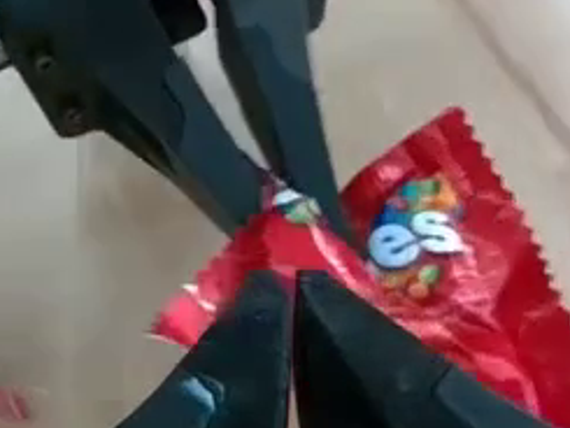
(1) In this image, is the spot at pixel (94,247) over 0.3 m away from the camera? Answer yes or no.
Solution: No.
